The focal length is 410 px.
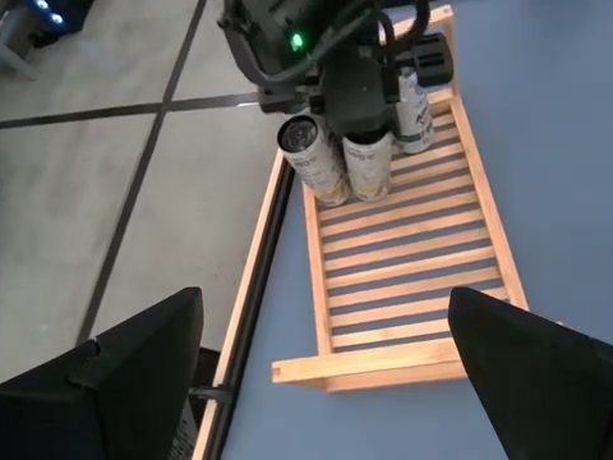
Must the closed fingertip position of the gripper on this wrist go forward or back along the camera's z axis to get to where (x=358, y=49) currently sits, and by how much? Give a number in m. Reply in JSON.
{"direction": "forward", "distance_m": 0.234}

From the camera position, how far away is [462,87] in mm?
642

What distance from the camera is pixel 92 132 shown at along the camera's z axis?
249.0 centimetres

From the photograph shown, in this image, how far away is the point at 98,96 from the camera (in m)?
2.62

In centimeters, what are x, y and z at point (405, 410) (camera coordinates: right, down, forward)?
(11.8, 21.6, 49.5)

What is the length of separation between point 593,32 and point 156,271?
172.6cm

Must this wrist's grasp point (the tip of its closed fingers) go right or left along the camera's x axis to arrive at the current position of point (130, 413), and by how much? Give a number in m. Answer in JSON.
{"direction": "left", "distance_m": 0.035}

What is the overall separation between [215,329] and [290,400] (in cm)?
112.8

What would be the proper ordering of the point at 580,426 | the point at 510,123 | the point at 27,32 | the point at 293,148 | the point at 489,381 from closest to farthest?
the point at 580,426 → the point at 489,381 → the point at 293,148 → the point at 510,123 → the point at 27,32

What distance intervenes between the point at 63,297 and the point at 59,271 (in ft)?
0.54

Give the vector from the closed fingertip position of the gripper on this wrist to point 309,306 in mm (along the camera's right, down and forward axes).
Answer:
(-2, 89, 483)

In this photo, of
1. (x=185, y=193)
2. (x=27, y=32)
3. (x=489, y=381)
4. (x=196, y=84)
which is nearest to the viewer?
(x=489, y=381)

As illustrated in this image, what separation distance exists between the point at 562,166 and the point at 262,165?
144.3 cm

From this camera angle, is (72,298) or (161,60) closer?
(72,298)

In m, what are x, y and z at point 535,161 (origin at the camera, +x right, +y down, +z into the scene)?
(0.303, -0.090, 0.558)

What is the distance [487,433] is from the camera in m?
0.46

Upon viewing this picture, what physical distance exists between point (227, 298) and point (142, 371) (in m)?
1.63

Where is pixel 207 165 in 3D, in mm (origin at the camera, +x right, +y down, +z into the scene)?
(-485, -314, 2002)

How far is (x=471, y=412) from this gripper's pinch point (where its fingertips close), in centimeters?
44.5

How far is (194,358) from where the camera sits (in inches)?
3.86

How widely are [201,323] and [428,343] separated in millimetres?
294

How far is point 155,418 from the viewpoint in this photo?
0.08 meters

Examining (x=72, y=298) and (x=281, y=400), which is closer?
(x=281, y=400)

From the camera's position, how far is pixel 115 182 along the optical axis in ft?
7.28

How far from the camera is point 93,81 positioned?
272.3 centimetres

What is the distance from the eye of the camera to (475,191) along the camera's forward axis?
0.56 m

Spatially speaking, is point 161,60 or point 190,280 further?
point 161,60
